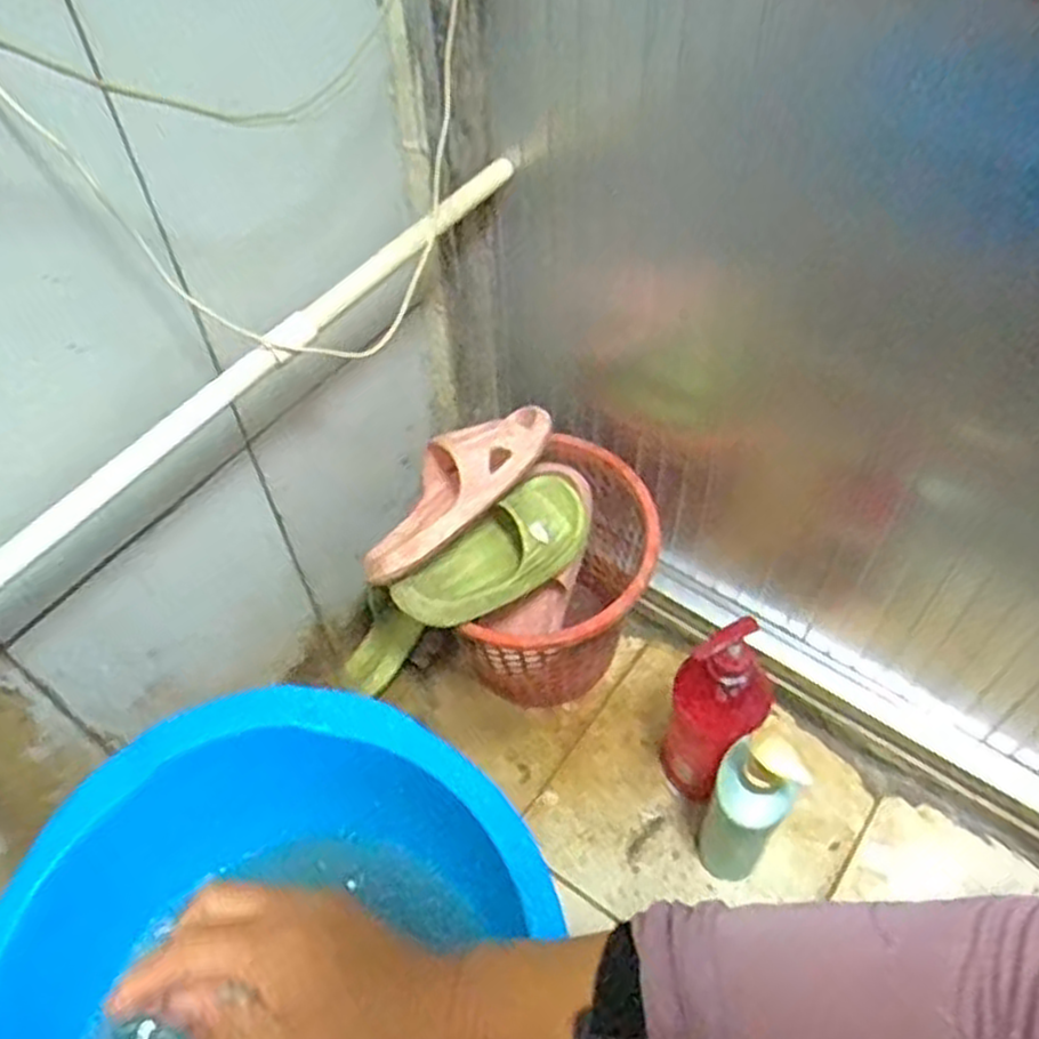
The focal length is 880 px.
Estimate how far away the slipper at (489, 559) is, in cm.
84.9
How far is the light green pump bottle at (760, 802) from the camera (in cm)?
79.0
